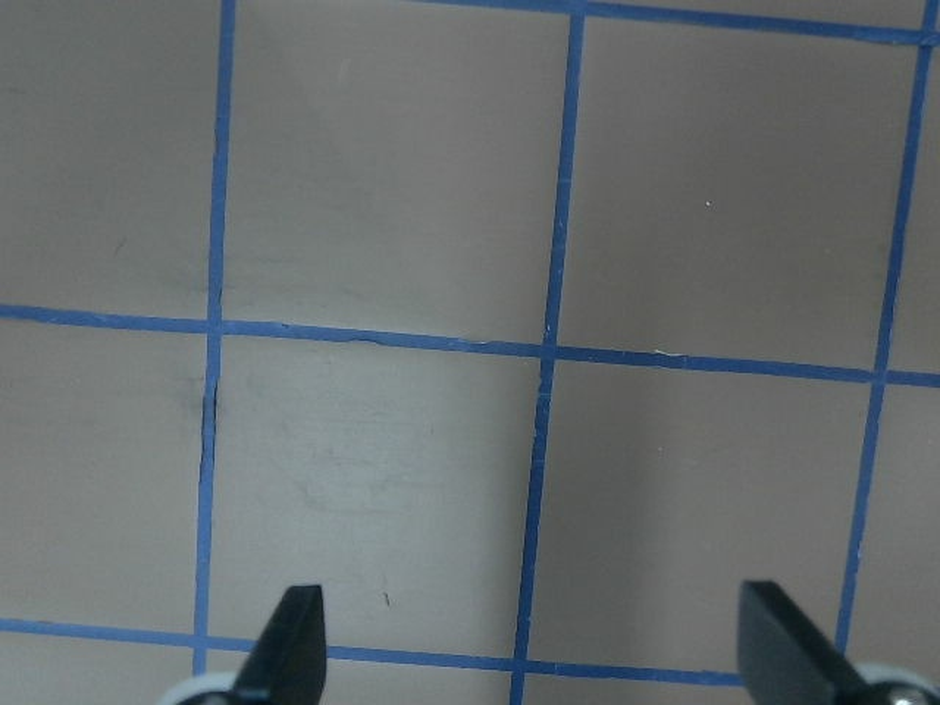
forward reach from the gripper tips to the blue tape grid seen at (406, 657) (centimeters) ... 33.3
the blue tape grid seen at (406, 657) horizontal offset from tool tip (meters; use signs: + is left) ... +0.064
